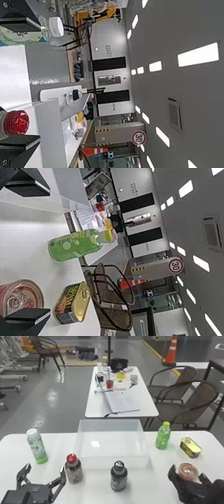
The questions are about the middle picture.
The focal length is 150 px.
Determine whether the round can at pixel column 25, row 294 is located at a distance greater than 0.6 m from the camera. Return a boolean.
false
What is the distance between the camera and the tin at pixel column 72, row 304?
0.33 m
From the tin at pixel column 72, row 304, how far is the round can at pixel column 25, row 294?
0.11 m
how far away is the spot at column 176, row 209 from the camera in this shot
5.39 m
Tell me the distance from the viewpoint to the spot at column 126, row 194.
7.77 m
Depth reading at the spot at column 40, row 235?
0.36 m
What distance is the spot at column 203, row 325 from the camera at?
5.11 m
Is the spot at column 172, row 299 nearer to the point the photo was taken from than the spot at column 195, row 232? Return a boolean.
false
